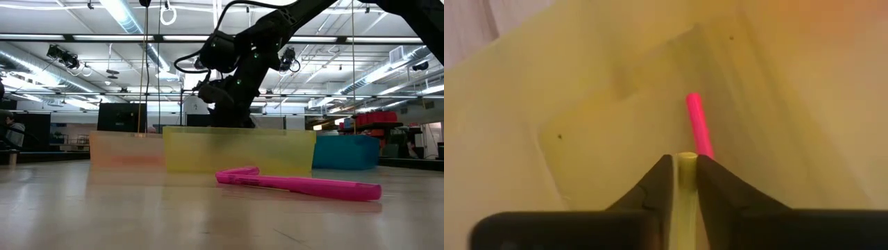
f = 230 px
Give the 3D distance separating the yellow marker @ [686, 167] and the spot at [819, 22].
approximately 123mm
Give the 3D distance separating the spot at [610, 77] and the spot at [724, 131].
approximately 83mm
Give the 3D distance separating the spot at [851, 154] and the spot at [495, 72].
approximately 246mm
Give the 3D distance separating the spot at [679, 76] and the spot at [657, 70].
approximately 15mm
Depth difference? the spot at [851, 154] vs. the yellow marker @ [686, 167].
approximately 20mm
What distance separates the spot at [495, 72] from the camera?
approximately 168mm
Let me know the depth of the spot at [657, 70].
approximately 149mm
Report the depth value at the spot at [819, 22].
approximately 137mm
